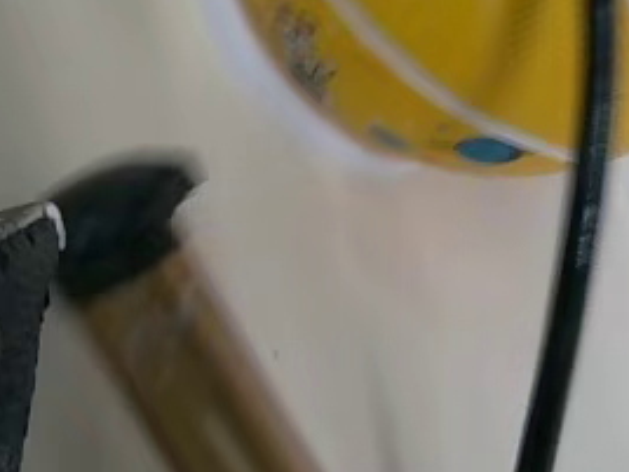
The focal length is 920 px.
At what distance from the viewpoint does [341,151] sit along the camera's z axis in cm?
29.4

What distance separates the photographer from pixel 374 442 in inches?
9.59

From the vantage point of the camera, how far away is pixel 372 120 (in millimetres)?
255

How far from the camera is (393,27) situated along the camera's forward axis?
225mm

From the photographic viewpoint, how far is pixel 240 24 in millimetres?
288

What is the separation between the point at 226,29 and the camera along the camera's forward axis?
28.2cm

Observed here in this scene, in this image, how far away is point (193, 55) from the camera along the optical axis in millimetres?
268
